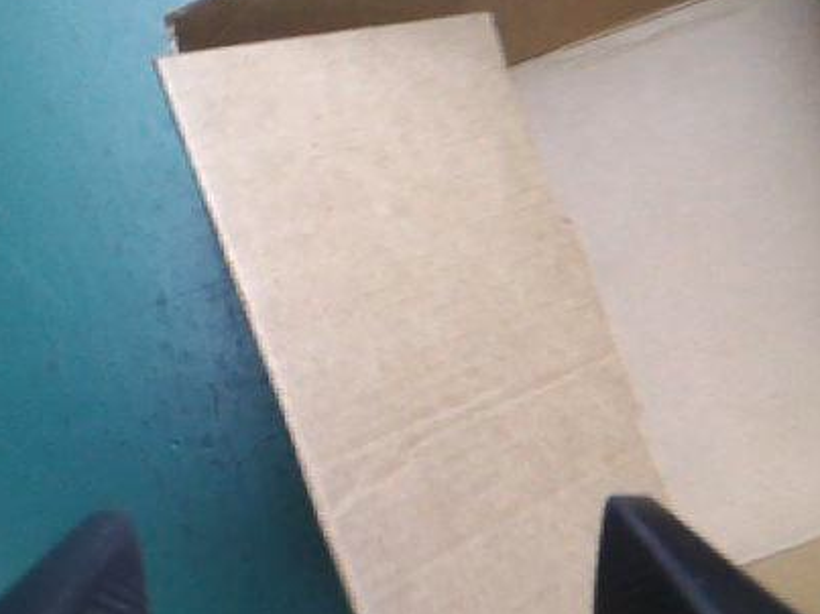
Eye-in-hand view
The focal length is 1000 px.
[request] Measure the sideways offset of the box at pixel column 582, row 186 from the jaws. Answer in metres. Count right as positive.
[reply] 0.07
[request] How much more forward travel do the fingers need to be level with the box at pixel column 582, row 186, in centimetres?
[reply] 22
